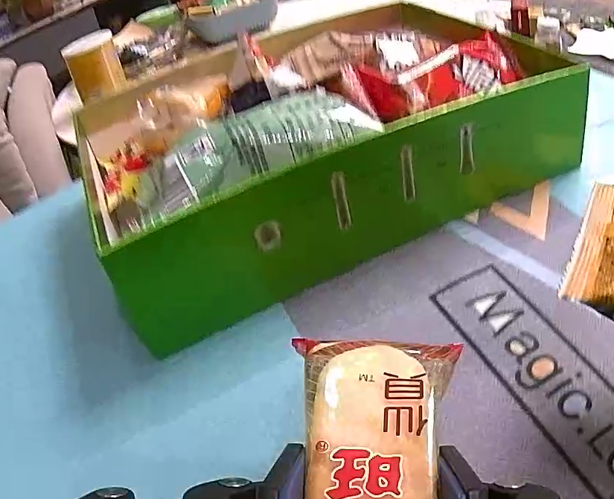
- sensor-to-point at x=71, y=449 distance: 23 cm
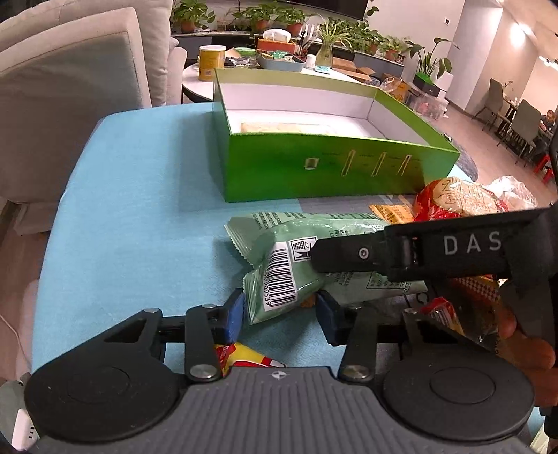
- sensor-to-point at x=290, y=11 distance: 166 cm
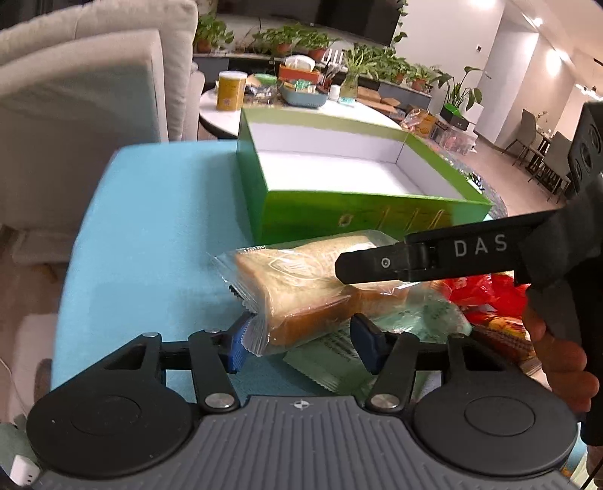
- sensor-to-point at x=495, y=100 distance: 296 cm
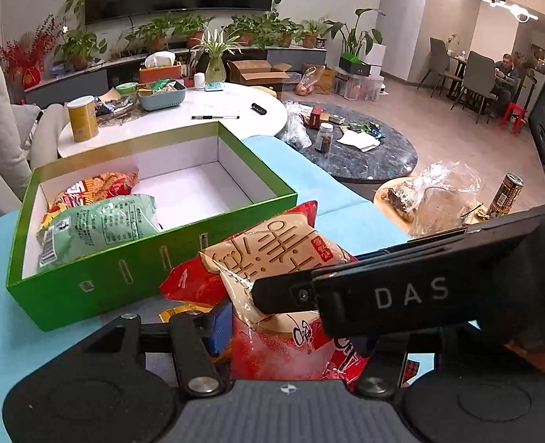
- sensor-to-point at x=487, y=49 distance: 339 cm
